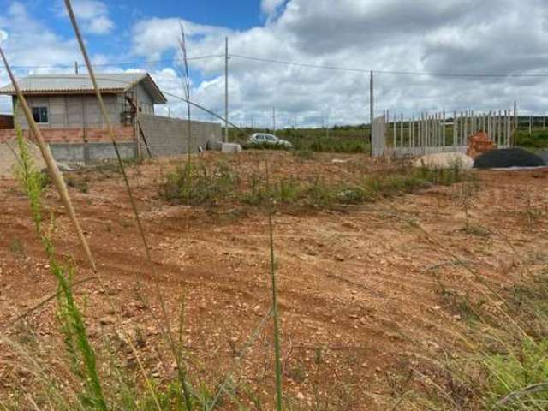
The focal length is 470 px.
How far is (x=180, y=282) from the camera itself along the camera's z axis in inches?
129

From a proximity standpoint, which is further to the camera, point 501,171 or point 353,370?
point 501,171

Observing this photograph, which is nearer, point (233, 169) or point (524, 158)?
point (233, 169)

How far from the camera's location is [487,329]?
1.75 meters

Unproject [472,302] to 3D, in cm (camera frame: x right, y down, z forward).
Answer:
(123, 60, 294)

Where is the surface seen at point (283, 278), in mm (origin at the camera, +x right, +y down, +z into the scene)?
(71, 529, 3422)

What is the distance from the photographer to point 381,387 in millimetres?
2016

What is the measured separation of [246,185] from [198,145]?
15.8 m

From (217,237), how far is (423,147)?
14.5 metres

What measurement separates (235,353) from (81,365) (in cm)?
89

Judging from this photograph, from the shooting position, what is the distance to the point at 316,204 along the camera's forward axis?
20.3ft

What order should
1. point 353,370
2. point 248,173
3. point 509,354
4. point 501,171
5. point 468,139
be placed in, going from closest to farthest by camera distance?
1. point 509,354
2. point 353,370
3. point 248,173
4. point 501,171
5. point 468,139

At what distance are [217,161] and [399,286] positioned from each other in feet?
29.9

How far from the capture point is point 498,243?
444 centimetres

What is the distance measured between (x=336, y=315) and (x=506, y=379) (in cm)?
149

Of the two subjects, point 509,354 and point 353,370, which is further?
point 353,370

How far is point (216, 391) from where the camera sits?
169 cm

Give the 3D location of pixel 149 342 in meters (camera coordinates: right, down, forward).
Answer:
(-0.62, 0.68, 2.35)

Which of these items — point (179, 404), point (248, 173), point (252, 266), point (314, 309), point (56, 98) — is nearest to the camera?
point (179, 404)

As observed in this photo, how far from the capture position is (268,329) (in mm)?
2576

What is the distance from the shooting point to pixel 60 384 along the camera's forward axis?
164 centimetres

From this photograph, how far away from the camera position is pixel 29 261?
355 cm

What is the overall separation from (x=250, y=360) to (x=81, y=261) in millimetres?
1976
